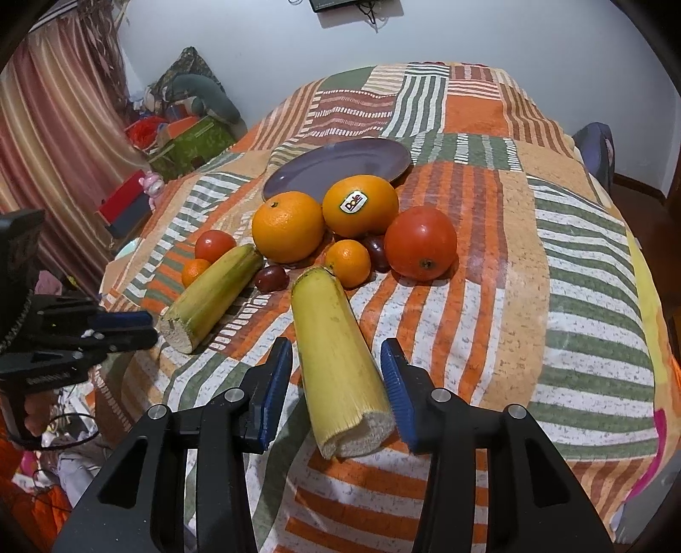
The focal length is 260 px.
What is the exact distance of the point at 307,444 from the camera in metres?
0.109

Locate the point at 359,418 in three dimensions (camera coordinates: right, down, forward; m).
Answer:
(0.010, 0.049, 0.086)

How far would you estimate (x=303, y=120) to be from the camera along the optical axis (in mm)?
505

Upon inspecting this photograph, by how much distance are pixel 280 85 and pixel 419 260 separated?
5.084 ft

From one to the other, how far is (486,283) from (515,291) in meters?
0.022

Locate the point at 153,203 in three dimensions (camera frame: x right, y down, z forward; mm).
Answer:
(-737, -322, 861)

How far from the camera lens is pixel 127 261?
380 millimetres

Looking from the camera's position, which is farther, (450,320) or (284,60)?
(284,60)

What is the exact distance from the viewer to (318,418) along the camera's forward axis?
9.2 cm

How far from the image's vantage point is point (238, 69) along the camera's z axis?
3.654ft

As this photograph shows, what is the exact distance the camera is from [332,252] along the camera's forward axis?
0.611ft

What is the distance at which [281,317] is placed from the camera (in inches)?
7.05

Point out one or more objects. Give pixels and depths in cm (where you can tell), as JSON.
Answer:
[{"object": "curtain", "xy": [51, 127]}, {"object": "empty purple plate", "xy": [341, 163], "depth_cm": 33.5}]

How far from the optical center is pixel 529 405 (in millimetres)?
110

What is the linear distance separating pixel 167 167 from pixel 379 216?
1.685 meters

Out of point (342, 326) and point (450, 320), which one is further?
point (450, 320)

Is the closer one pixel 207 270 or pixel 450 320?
pixel 450 320

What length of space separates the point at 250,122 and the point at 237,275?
166.5 centimetres
